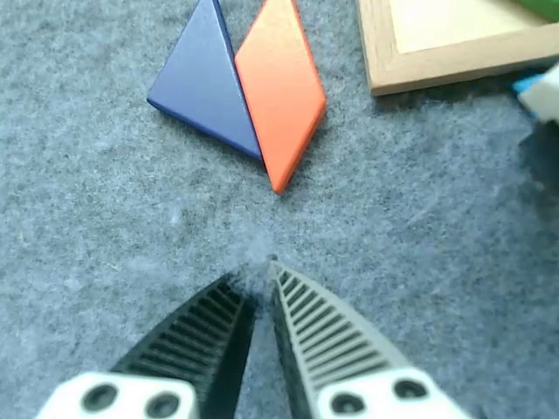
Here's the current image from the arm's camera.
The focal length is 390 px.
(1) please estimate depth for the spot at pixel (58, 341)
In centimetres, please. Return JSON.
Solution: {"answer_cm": 14.9}
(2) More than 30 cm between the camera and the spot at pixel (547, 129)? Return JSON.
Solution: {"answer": false}
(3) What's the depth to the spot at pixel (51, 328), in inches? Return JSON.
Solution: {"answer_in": 5.9}
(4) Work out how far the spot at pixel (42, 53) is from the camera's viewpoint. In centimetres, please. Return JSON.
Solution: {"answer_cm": 15.9}
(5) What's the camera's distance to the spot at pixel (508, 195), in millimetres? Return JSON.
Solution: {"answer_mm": 128}
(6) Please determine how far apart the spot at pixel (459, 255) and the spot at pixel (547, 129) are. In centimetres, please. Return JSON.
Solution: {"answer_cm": 4.9}
